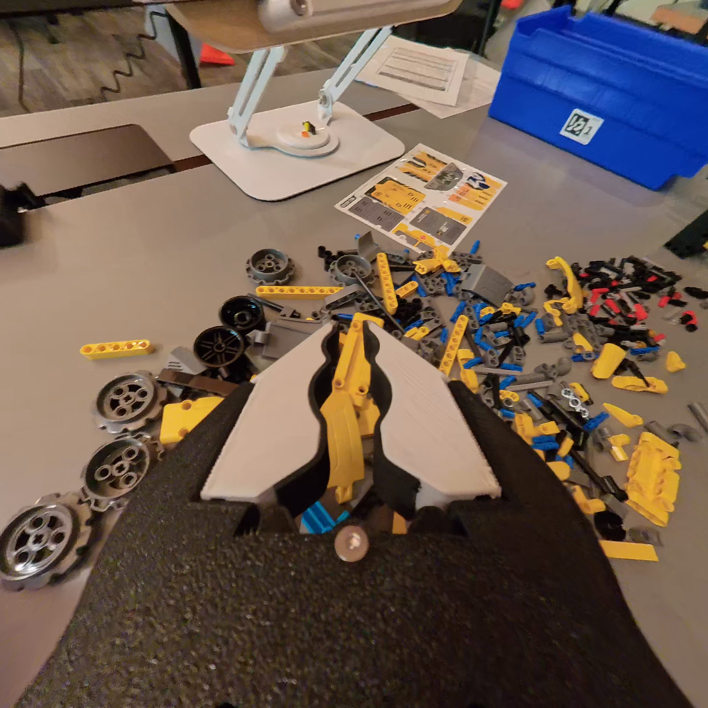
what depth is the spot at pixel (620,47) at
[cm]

Roughly 46.7 centimeters.

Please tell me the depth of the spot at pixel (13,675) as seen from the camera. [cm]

I'd say 12.4 centimeters.

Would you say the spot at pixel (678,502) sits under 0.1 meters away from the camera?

No

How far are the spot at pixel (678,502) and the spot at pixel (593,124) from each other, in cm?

It's about 47.0 centimeters.

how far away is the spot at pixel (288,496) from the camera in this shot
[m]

Looks like 0.067 meters.

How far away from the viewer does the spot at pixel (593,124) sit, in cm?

Its depth is about 40.1 centimeters.

